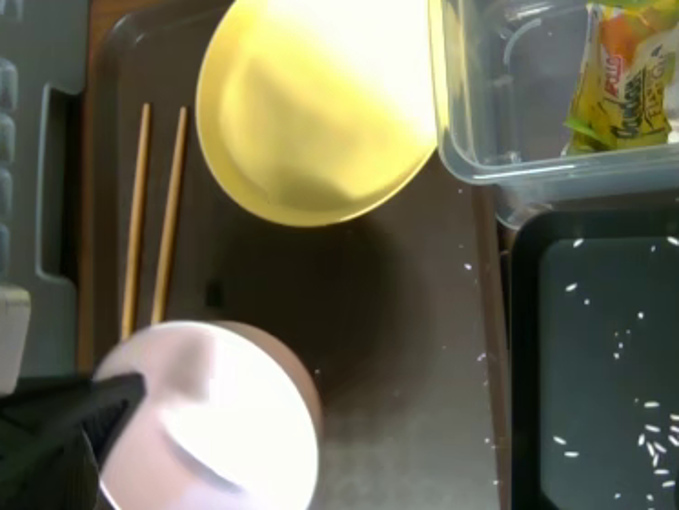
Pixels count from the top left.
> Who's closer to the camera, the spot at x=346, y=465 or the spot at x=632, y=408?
spot at x=632, y=408
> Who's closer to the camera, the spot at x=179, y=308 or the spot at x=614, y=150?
spot at x=614, y=150
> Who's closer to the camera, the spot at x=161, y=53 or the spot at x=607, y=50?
spot at x=607, y=50
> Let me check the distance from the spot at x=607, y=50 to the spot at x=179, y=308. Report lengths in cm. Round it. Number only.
31
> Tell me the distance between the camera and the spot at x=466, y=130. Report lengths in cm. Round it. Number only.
26
